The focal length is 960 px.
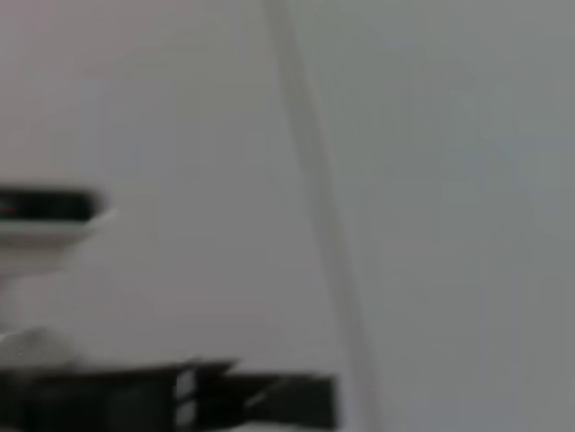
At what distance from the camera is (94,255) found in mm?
782

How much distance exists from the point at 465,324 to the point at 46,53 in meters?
0.43

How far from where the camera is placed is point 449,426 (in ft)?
2.86

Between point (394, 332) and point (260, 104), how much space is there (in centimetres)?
23.2

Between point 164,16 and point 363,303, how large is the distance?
298 mm

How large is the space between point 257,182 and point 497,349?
0.27 metres

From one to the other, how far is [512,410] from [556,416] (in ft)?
0.15

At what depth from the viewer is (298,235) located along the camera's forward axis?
82.0 centimetres

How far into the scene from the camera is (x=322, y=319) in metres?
0.83

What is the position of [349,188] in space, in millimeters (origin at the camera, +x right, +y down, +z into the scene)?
(54, -23, 829)

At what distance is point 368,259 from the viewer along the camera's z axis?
0.84 metres

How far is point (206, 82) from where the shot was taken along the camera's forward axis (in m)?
0.79

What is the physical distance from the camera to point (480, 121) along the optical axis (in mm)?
852

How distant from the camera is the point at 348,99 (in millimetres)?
822

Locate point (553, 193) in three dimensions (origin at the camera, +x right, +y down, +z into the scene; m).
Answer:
(0.240, -0.020, 0.874)

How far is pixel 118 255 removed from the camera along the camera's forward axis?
78.6cm

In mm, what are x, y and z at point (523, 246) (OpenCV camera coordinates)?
(212, 27, 872)

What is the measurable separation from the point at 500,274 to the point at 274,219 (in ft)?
0.71
